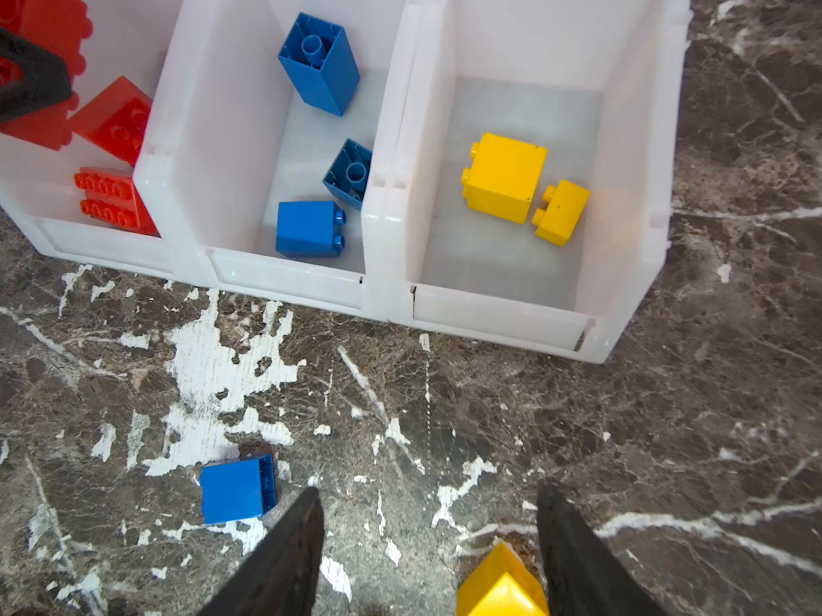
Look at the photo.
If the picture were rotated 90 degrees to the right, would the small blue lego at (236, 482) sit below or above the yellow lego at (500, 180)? above
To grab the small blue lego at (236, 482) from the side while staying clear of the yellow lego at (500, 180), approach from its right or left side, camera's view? left
